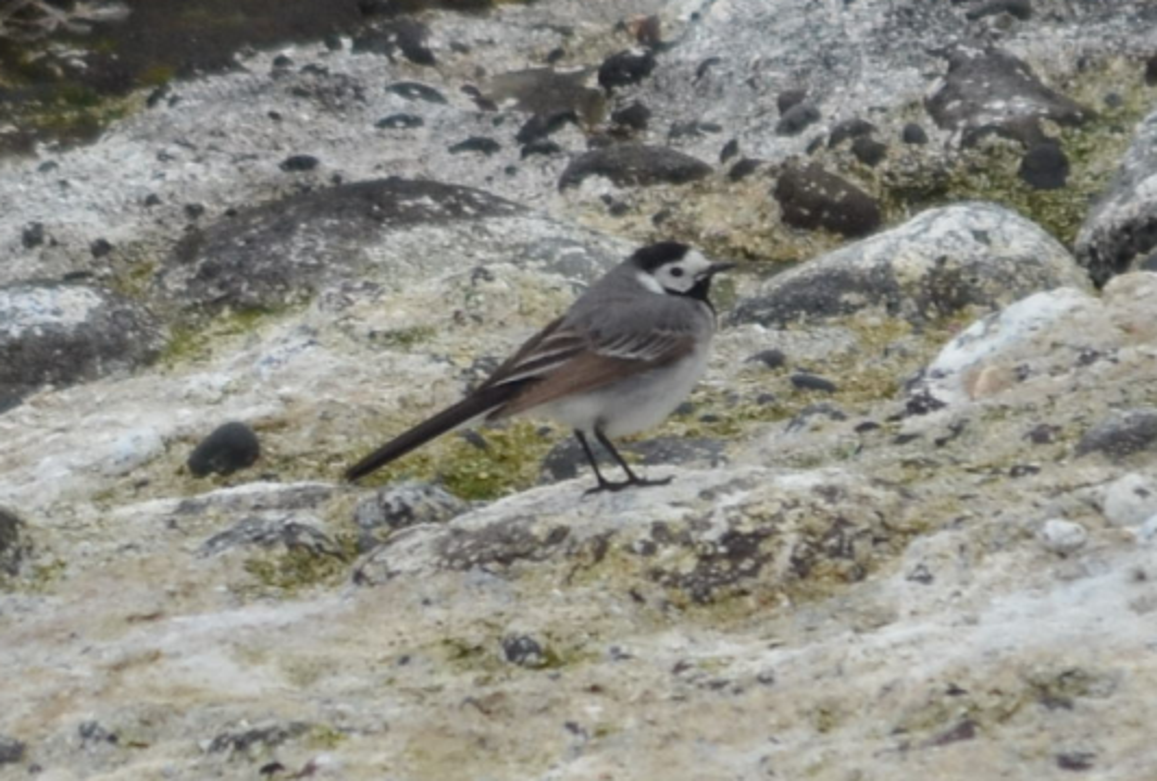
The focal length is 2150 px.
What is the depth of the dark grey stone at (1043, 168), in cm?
1183.6
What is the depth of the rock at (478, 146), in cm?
1271.9
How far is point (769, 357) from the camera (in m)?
9.520
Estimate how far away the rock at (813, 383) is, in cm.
921.1
